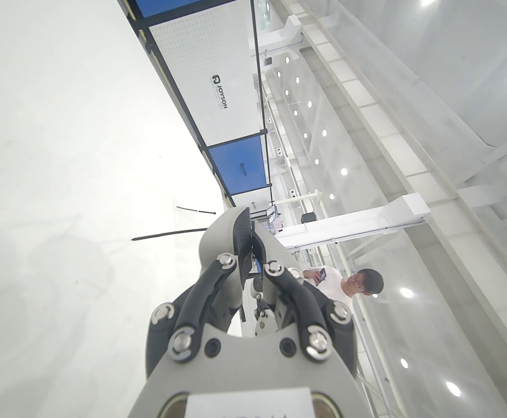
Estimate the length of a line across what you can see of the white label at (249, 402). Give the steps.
True size ≈ 3.3 cm
Opposite edges: (187, 402), (311, 402)
Size in the image = 311 − 187 = 124 px
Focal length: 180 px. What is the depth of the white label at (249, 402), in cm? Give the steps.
Depth = focal length × true size ÷ size in the image = 180 × 3.3 ÷ 124 = 4.8 cm
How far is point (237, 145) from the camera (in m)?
2.206
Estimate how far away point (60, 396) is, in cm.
11.2
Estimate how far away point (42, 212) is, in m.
0.124
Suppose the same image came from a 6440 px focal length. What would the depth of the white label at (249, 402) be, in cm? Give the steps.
Depth = focal length × true size ÷ size in the image = 6440 × 3.3 ÷ 124 = 171.4 cm
